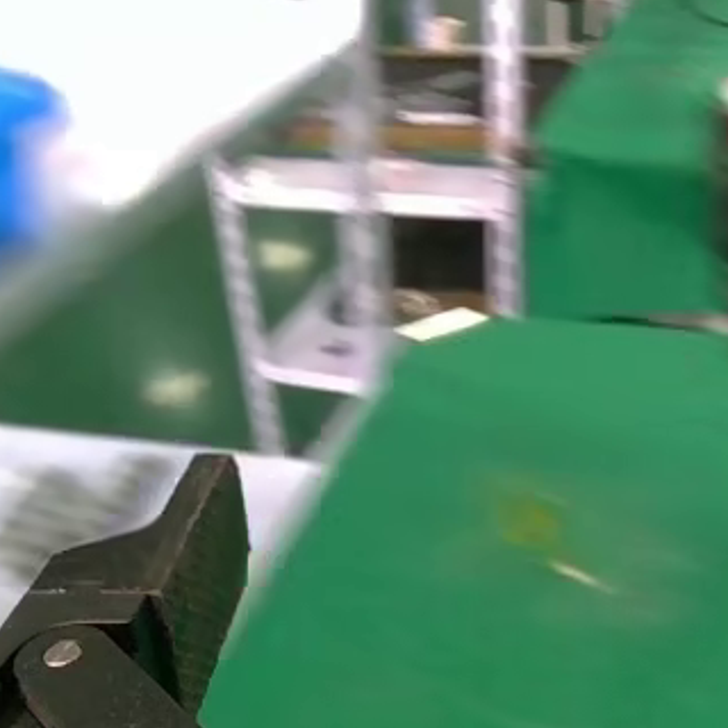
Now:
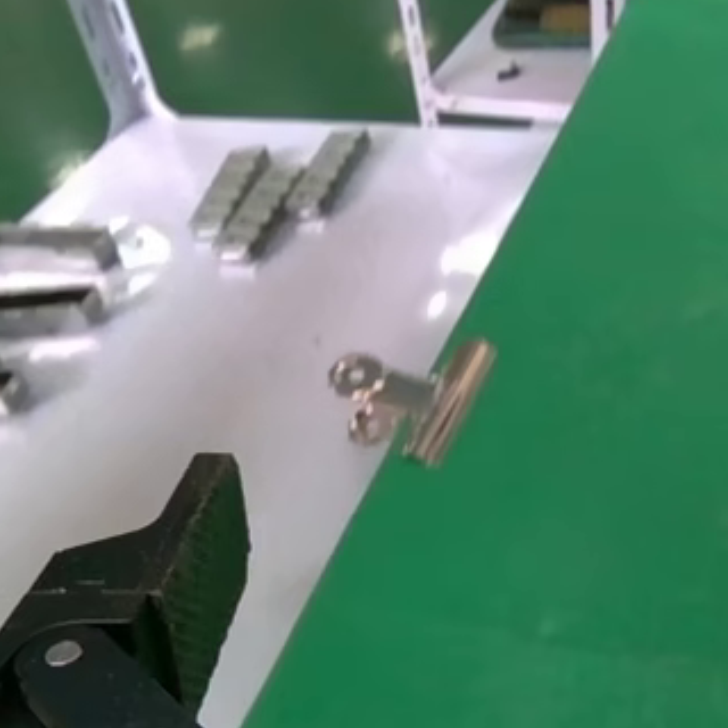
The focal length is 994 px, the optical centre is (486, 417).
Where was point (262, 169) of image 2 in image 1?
[45, 490]
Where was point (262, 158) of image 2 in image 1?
[47, 478]
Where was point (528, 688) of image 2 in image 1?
out of view
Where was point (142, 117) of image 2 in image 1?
out of view
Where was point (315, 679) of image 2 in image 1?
out of view
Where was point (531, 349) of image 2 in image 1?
out of view
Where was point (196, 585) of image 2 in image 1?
on the gripper
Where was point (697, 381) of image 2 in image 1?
out of view
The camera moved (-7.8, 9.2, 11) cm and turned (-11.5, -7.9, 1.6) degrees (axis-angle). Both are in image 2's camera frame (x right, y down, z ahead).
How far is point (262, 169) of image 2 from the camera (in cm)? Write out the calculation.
Same point in image 1: (45, 490)
Lens distortion: small
Corrected for the turn = (45, 490) rotated by (11.5, 7.9, -1.6) degrees = (199, 301)
Shift in y = 301 - 169 = 132 px
Pixels from centre = 301 - 417 = -116 px
Depth = (focal length * move down - pixels from centre * move ahead) / shift = (994 * 9.2 - (-116) * 11) / 132 = (9144.8 - (-1276)) / 132 = 10420.8 / 132 = 78.9 cm
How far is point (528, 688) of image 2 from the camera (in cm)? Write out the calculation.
Same point in image 1: out of view, so can't triangulate
Depth by eye ~ 32.5 cm
